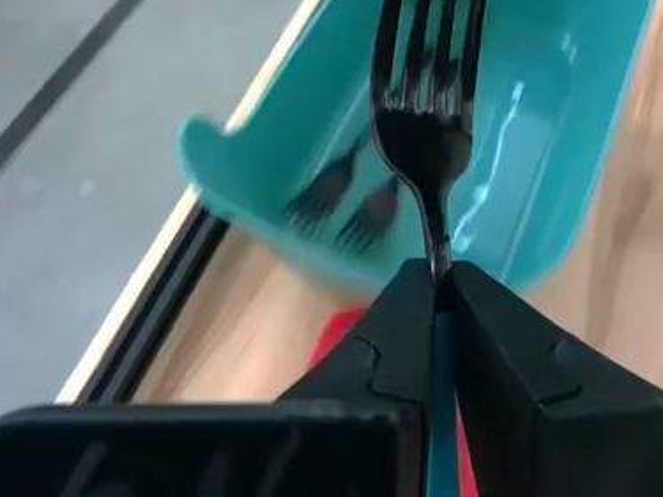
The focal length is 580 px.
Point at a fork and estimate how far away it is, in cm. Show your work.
Pixel: (421, 114)
Edge pixels: (371, 106), (472, 116)
Apparent span = √((472 − 371)² + (116 − 106)²) = 101 px
True span ≈ 2.0 cm
Depth = focal length × true span ÷ apparent span = 580 × 2.0 ÷ 101 = 11.5 cm
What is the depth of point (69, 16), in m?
1.686
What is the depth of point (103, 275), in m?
1.273
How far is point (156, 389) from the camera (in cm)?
32.5
